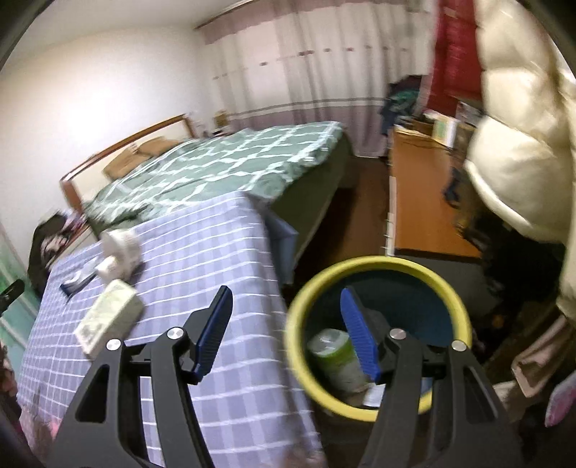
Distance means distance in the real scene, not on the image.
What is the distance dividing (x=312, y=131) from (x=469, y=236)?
1.483 meters

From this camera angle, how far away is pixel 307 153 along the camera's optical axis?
1.168m

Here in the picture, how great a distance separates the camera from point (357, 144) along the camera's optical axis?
2513 millimetres

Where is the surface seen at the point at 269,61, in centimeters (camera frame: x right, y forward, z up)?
(-21.2, 226.9, 231.6)

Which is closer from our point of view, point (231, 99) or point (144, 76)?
point (144, 76)

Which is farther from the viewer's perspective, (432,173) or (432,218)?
(432,173)

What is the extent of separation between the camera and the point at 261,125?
2868 mm

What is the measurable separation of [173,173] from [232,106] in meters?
1.995

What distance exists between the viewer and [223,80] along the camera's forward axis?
8.630 feet

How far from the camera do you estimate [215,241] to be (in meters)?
0.341

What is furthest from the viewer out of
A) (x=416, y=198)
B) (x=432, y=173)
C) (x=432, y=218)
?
(x=432, y=173)

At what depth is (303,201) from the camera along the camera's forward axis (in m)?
1.103

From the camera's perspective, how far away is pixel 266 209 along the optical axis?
0.464 meters

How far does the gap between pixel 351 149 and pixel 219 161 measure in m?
1.250

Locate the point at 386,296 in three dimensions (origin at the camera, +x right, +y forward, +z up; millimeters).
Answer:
(164, 325, -100)

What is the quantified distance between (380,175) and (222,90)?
2567mm

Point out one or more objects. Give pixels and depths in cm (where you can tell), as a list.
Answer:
- green bottle (335, 353): 25.7 cm
- box (108, 317): 20.2 cm
- bin (378, 265): 31.0 cm
- cream puffer jacket (522, 155)
- wooden desk (421, 212): 58.2 cm

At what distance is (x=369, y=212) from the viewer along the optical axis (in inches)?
67.01
